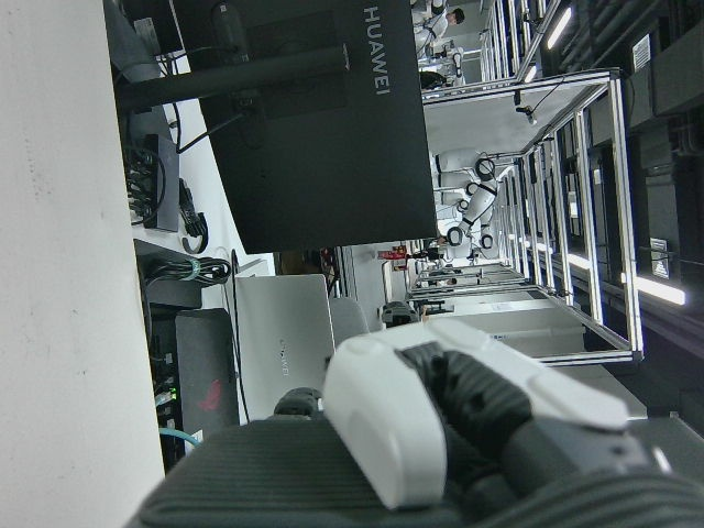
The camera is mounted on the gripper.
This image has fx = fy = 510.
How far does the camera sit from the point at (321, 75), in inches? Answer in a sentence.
Measured from the camera, the point at (321, 75) is 27.0 in away.
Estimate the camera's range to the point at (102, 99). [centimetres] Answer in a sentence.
In this image, the depth of the point at (102, 99) is roughly 56.9 cm.
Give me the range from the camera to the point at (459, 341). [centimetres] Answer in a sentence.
The distance from the camera to the point at (459, 341) is 10.7 cm.
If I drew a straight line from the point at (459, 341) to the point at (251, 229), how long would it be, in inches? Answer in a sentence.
The point at (459, 341) and the point at (251, 229) sit about 31.4 in from each other.
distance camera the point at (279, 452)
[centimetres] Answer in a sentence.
Along the camera's viewing axis, the point at (279, 452) is 9.6 cm out.
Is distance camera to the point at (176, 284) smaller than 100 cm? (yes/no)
yes
